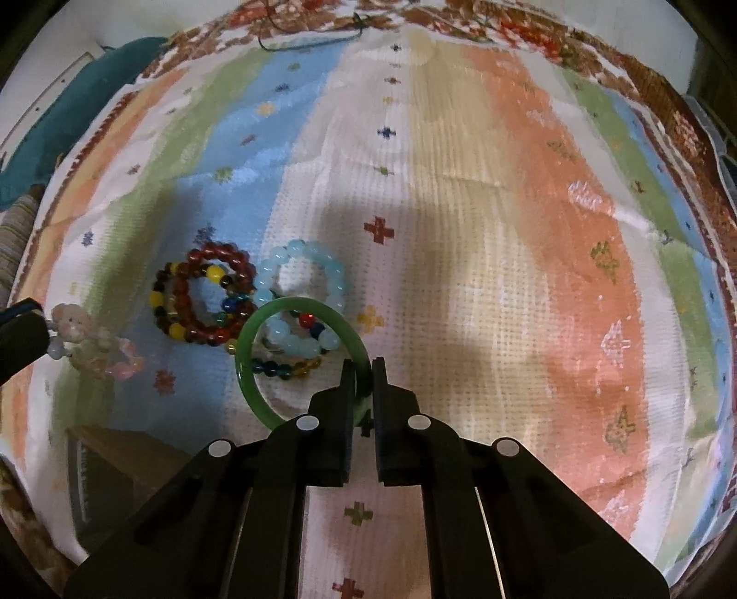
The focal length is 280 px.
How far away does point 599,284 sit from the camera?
0.163 metres

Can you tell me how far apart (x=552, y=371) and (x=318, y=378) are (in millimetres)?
143

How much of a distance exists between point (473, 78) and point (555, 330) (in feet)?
1.064

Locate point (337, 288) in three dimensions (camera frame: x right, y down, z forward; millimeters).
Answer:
(-18, -8, 166)

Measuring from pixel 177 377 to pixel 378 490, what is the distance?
14.7 cm

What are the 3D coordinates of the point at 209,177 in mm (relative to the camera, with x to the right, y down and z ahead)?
(-145, -114, 213)

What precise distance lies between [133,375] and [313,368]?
14.8 centimetres

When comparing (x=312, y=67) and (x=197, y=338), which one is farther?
(x=312, y=67)

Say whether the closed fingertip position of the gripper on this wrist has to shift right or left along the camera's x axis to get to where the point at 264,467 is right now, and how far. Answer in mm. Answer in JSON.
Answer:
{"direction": "left", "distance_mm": 27}

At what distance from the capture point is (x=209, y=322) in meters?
0.168

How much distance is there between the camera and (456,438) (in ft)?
0.230

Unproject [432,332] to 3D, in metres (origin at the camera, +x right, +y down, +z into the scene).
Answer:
(0.037, 0.018, 0.157)

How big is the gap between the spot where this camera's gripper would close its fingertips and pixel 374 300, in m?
0.050

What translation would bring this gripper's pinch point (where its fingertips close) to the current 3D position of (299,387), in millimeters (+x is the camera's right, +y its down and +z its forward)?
(-39, 12, 21)

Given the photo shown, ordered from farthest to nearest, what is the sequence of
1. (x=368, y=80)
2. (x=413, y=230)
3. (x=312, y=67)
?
(x=312, y=67)
(x=368, y=80)
(x=413, y=230)

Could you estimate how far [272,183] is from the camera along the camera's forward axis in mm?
203

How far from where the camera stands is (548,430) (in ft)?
0.438

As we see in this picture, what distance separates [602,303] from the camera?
15.8 centimetres

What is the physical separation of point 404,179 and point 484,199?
6.1 cm

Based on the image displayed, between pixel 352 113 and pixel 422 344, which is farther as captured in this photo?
pixel 352 113

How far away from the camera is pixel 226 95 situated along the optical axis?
0.274m

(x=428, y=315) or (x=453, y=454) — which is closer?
(x=453, y=454)

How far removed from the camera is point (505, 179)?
0.640ft

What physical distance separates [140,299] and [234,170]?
0.138 meters

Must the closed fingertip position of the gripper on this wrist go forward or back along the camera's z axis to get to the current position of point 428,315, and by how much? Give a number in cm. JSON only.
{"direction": "forward", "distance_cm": 3.1}

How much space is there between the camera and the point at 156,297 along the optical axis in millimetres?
176

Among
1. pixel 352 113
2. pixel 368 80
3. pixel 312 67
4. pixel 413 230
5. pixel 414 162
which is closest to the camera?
pixel 413 230
